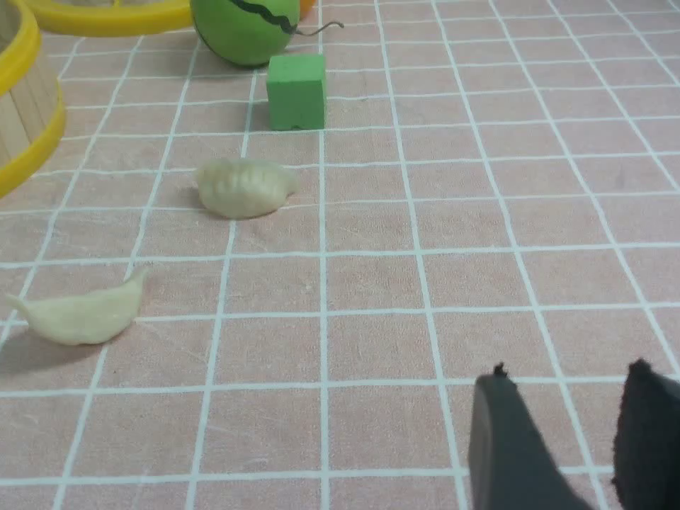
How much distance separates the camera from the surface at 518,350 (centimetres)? Roughly 27.7 cm.
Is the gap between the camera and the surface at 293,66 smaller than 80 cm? Yes.
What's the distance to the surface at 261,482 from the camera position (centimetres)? Roughly 23.3 cm.
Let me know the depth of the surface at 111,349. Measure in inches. Roughly 11.0 in.
